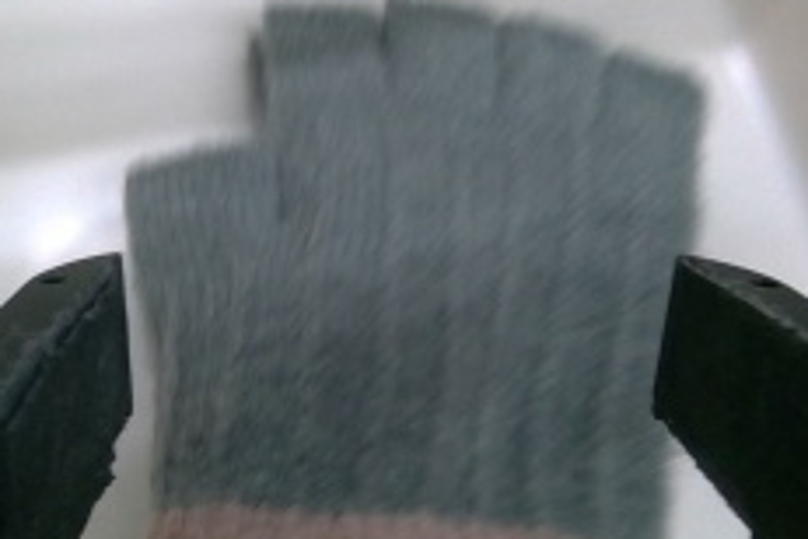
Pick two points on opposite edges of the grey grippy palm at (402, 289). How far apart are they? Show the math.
True size ≈ 11.3 cm
Edges: (381, 509), (430, 0)
Size in the image = √((430 - 381)² + (509 - 0)²) = 511 px
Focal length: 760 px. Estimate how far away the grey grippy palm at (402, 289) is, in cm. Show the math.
Depth = focal length × true size / size in the image = 760 × 11.3 / 511 = 16.8 cm
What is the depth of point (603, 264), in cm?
16.7
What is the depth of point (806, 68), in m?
0.18
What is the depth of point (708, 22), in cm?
19.0
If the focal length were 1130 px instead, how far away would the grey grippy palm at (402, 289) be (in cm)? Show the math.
Depth = focal length × true size / size in the image = 1130 × 11.3 / 511 = 25.0 cm
